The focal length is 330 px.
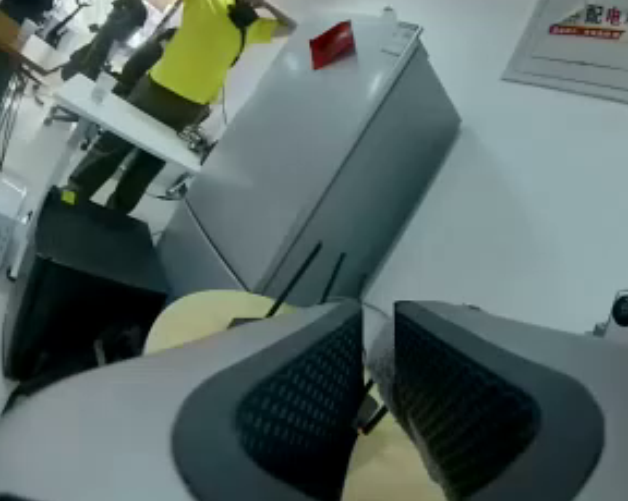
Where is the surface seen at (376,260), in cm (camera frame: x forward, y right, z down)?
(117.2, 21.4, 3.9)

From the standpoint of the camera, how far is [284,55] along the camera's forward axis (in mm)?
1041

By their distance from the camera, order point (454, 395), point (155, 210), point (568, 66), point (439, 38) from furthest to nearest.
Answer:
point (155, 210)
point (439, 38)
point (568, 66)
point (454, 395)

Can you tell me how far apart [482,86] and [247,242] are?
0.969 m

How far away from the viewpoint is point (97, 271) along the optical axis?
0.920 meters

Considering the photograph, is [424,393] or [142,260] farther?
[142,260]

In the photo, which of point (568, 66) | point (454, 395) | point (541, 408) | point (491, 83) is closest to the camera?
point (541, 408)

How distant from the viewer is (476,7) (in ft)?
3.580

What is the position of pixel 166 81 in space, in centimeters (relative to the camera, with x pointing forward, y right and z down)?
(147.5, -77.1, -78.0)

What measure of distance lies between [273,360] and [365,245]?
3.356 ft

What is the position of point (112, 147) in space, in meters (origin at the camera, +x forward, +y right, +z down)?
(1.553, -1.039, -0.450)

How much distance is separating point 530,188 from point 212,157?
1.046 meters

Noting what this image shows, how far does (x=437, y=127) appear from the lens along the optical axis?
98.5cm

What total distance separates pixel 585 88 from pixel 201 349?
1.035 metres

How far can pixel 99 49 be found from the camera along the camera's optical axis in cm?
231.4

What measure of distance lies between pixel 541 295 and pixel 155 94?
1.800 metres

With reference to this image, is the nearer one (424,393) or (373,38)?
(424,393)

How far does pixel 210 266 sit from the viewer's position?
1.036m

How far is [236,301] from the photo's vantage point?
0.777 meters

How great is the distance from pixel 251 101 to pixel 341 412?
1.163 m

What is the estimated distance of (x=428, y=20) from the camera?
1.310m

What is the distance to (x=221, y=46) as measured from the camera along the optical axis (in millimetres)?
1413

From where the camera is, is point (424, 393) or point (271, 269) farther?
point (271, 269)
